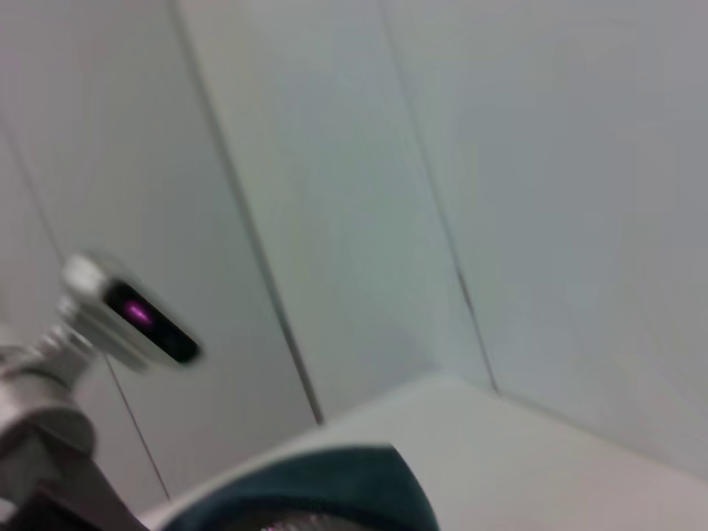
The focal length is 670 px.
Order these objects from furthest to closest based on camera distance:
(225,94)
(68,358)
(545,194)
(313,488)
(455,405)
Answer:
1. (225,94)
2. (455,405)
3. (545,194)
4. (68,358)
5. (313,488)

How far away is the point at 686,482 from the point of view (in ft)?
1.627

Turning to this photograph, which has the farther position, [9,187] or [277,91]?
[9,187]

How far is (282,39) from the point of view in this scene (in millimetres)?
806

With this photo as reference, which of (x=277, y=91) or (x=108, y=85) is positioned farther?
(x=108, y=85)

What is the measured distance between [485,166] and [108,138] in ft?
3.102

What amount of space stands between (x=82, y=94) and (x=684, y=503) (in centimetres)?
117.4

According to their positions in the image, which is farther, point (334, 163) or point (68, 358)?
point (334, 163)

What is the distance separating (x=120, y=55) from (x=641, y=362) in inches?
43.42

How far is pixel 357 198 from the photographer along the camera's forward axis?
791 mm

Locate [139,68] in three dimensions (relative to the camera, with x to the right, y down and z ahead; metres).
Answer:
(-0.413, -0.374, 1.262)

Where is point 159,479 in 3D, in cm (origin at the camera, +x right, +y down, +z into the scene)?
(-42.3, 44.5, 141.8)

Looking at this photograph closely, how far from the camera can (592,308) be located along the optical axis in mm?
501

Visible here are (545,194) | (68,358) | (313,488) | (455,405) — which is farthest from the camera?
(455,405)

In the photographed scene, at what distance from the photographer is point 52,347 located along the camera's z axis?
0.369 meters

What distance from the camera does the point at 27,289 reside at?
50.38 inches

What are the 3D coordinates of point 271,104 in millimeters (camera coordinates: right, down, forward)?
(-126, -229, 942)

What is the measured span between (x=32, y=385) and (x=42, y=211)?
3.359ft

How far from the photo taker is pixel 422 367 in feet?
2.751

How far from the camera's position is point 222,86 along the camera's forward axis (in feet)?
3.740

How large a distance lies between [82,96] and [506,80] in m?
1.006

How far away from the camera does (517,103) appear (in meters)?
0.472

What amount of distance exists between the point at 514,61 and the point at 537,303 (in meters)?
0.202
